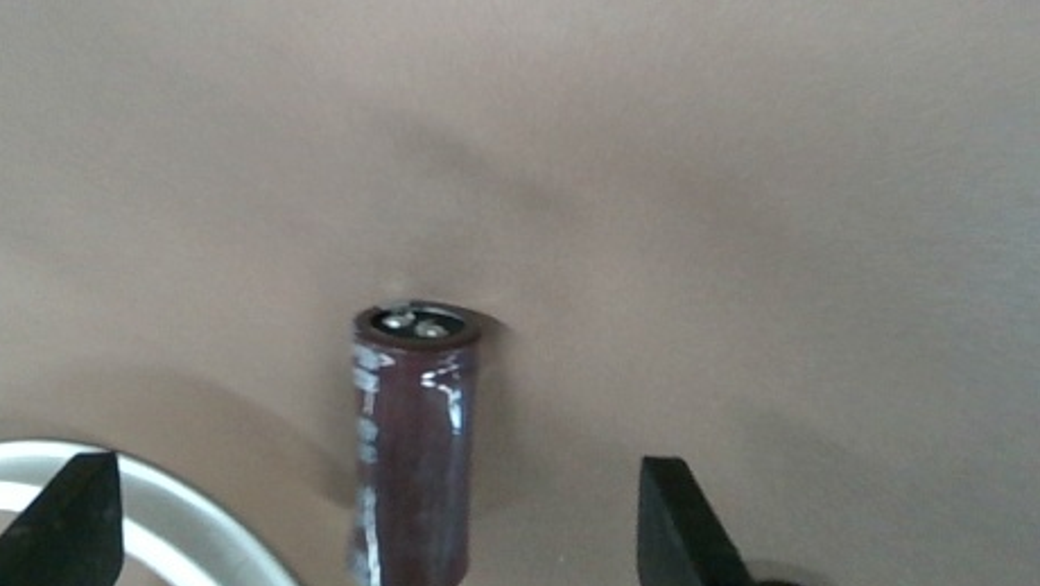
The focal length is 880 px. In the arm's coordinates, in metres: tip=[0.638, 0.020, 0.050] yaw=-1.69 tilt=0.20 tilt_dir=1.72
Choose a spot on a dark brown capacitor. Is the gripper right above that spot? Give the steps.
Dark brown capacitor: pixel (421, 446)
Where the gripper would land: (411, 441)
Error right in the image ~ 0.002 m
Error up in the image ~ -0.003 m
Image right, in the arm's axes = (cos(yaw), sin(yaw)) = (cos(-1.69), sin(-1.69)) = (-0.119, -0.993)
Image up, in the arm's axes = (-sin(yaw), cos(yaw)) = (0.993, -0.119)
Move = error right * image right + error up * image up = 0.002 * (-0.119, -0.993) + (-0.003) * (0.993, -0.119) = (-0.003, -0.002) m
Target = tip + move = (0.638, 0.020) + (-0.003, -0.002) = (0.635, 0.018) m
Distance to move = sqrt((-0.003)**2 + (-0.002)**2) = 0.004 m
Lined up (within 0.02 m)? 0.004 < 0.02, so yes
